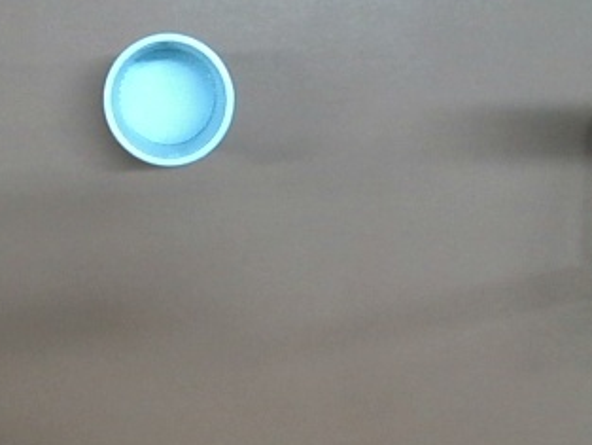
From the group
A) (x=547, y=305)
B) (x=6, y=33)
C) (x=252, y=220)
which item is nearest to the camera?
(x=6, y=33)

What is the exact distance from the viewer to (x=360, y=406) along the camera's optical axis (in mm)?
680

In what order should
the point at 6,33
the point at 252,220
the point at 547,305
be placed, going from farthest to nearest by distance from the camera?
the point at 547,305 > the point at 252,220 > the point at 6,33

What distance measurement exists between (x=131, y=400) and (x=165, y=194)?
0.627ft

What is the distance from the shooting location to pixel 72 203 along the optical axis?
0.60 m

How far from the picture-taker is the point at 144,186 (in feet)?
1.99

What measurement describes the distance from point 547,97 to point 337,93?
0.18m

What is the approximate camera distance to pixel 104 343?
62.9 cm

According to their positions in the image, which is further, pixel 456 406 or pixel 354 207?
pixel 456 406

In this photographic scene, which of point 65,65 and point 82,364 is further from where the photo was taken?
point 82,364

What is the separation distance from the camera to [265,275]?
2.097 ft

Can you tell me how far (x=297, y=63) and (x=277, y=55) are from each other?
0.060 feet

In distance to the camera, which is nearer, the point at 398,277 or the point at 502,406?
the point at 398,277

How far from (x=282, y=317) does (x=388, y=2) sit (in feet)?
0.91

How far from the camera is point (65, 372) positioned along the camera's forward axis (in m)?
0.63

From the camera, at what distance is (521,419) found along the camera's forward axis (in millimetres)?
707

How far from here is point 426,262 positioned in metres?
0.66

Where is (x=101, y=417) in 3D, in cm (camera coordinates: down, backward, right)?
(17.7, -64.3, -17.7)

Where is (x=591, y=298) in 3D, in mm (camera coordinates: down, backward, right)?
(69, -692, 265)

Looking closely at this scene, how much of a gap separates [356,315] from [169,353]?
0.17 meters

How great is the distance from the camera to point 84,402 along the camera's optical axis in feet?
2.09

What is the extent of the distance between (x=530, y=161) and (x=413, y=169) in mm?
103

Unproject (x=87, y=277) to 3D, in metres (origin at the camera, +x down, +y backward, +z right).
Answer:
(0.047, -0.615, -0.179)
